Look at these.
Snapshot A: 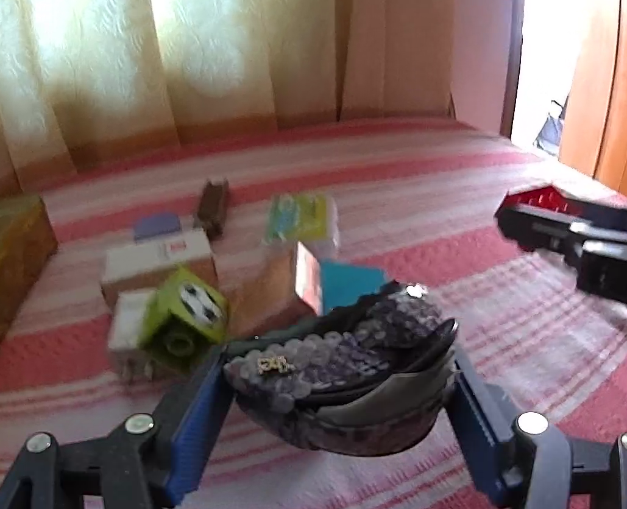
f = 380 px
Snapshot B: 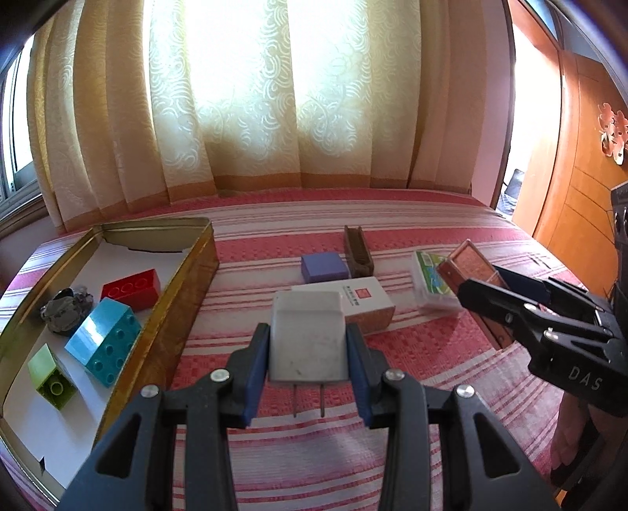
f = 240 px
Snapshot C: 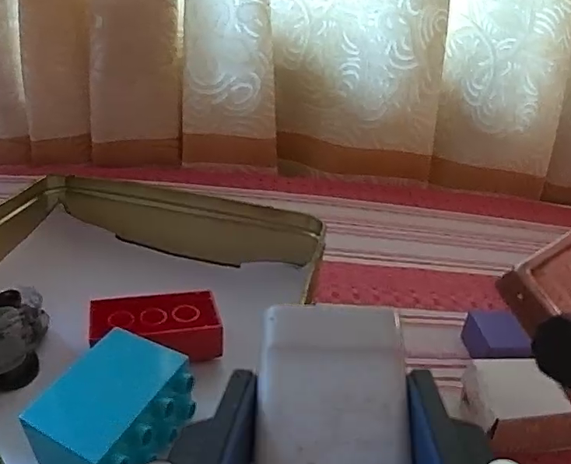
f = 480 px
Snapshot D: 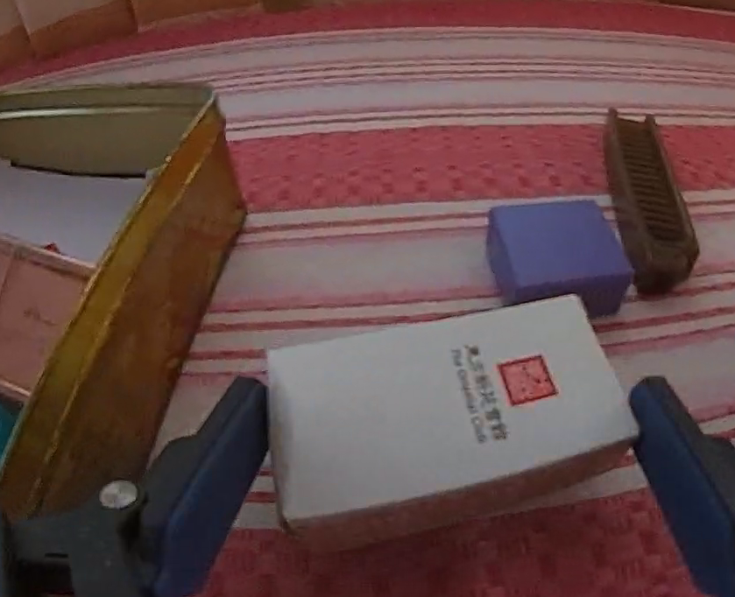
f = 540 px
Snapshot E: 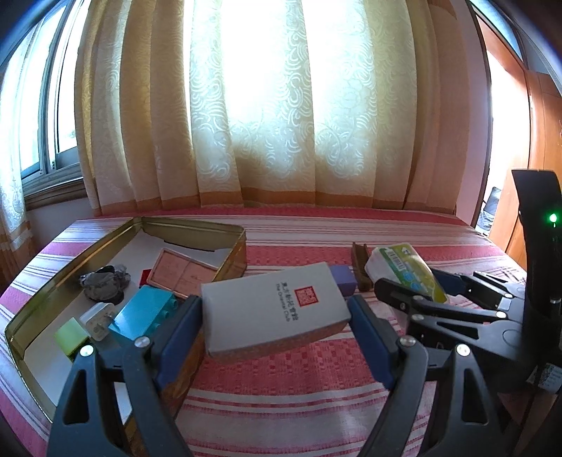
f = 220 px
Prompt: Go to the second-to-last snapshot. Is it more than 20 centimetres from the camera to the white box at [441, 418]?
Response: No

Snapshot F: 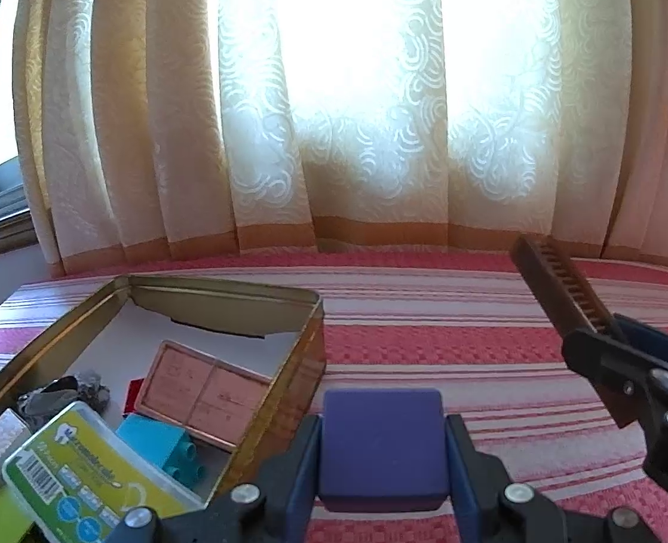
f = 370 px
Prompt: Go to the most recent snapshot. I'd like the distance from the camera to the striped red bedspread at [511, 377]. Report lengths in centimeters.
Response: 23.1 centimetres, roughly.

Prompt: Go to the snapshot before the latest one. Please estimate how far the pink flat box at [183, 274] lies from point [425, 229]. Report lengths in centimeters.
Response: 50.1 centimetres or so.

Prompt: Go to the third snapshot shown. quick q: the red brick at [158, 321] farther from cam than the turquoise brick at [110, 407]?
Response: Yes

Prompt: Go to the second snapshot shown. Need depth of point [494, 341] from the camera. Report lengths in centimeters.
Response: Looks like 11.3 centimetres.

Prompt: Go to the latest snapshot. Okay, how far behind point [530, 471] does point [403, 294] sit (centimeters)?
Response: Close to 19.3 centimetres.

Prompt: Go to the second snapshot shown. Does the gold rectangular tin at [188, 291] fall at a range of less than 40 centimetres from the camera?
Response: Yes

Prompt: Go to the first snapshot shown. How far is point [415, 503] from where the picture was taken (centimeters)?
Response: It's roughly 12.8 centimetres from the lens.

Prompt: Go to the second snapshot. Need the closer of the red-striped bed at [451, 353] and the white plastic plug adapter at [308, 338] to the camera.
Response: the white plastic plug adapter

